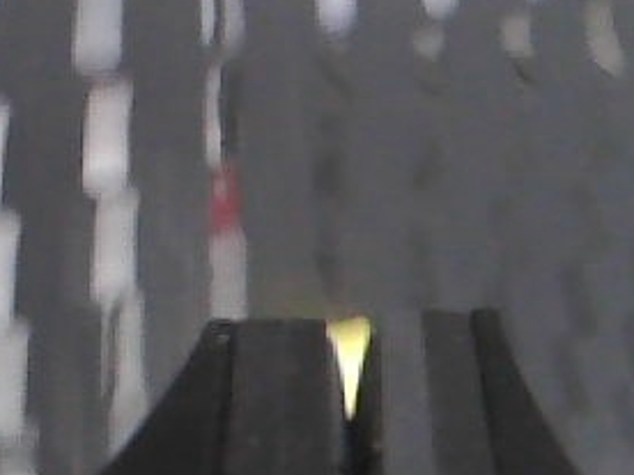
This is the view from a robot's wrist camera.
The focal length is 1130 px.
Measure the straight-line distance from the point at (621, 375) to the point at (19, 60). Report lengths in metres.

0.125 metres

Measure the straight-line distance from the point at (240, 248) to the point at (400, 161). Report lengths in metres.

0.027 metres

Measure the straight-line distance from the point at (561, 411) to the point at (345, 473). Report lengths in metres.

0.120 metres

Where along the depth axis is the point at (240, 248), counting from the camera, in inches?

6.2 inches

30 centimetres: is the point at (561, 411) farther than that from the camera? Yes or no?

no

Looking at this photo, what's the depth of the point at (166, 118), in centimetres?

14.6 centimetres

